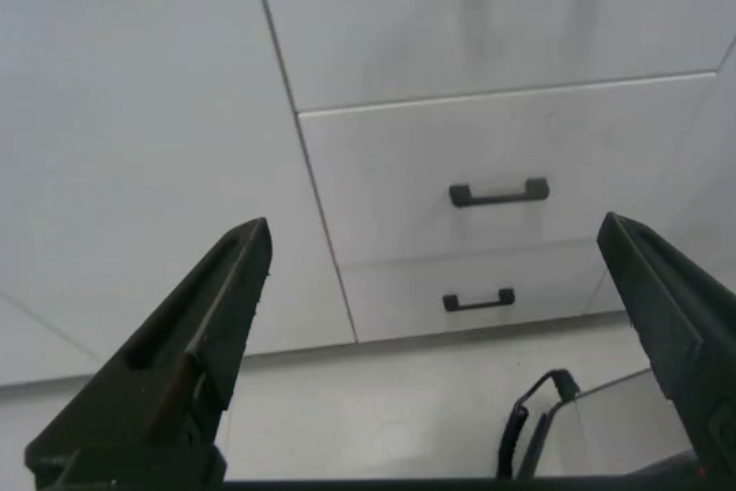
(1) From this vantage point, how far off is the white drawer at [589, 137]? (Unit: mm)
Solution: ~452 millimeters
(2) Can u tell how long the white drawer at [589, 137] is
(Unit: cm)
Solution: ~38.4 centimeters
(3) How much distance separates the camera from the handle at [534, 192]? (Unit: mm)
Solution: ~489 millimeters
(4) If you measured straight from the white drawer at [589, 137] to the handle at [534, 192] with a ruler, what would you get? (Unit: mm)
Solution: ~78 millimeters
